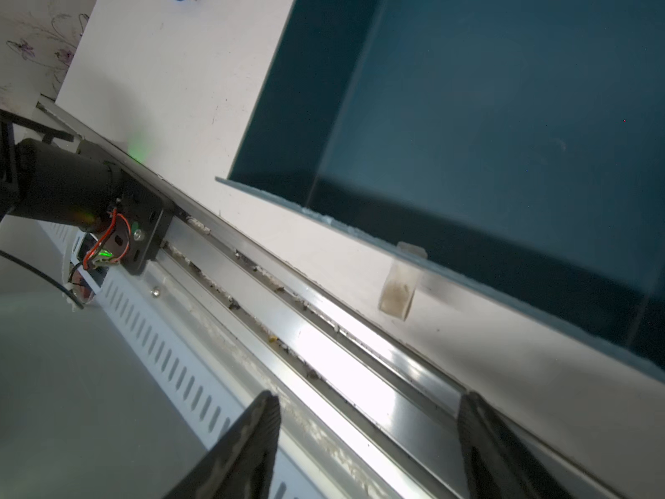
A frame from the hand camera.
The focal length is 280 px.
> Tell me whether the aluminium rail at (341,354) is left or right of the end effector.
I'm going with left.
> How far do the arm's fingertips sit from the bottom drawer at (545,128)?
141 millimetres.
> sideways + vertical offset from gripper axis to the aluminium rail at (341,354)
It's 13 millimetres to the left and 37 millimetres down.
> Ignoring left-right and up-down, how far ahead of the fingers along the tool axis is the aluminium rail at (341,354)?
Looks like 58 millimetres.
